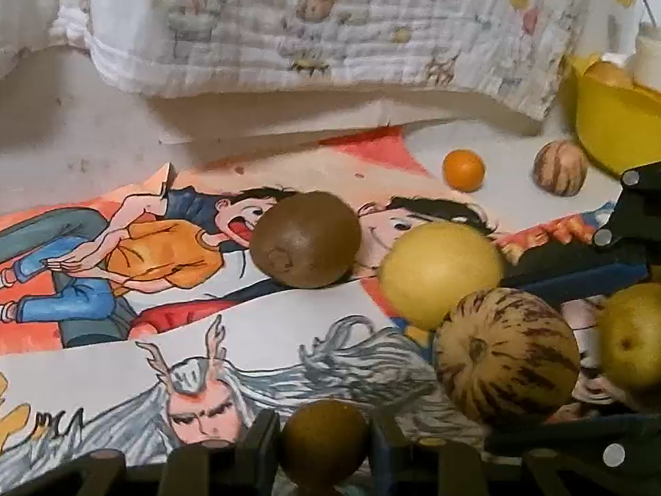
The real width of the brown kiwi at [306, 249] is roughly 6 centimetres.
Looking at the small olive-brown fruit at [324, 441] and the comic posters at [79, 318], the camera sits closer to the small olive-brown fruit.
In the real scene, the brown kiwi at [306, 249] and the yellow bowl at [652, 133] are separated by 35 centimetres, point to point.
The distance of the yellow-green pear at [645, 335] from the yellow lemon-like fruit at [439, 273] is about 11 centimetres.
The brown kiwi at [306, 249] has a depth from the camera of 26 centimetres.
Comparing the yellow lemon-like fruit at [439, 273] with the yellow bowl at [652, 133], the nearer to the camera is the yellow lemon-like fruit.
